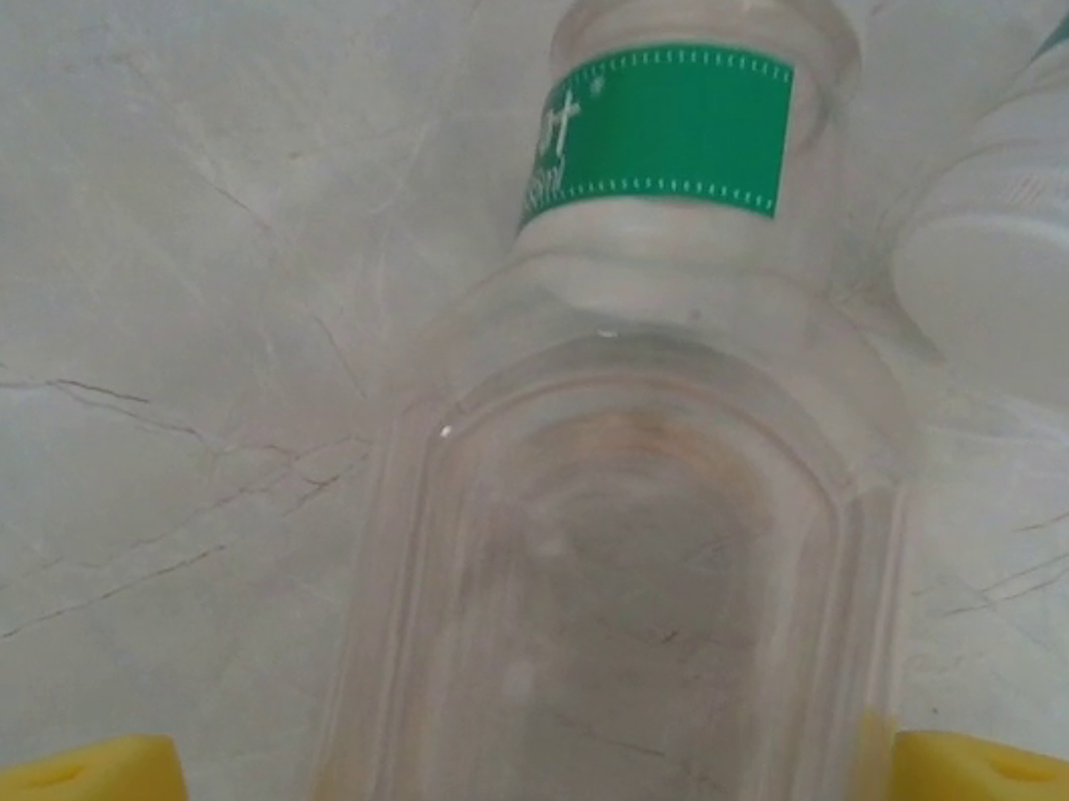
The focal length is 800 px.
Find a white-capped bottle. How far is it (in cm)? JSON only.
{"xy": [1051, 271], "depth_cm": 8.5}
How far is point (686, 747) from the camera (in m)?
0.123
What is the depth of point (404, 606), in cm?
13.1
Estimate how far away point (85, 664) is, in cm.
13.5
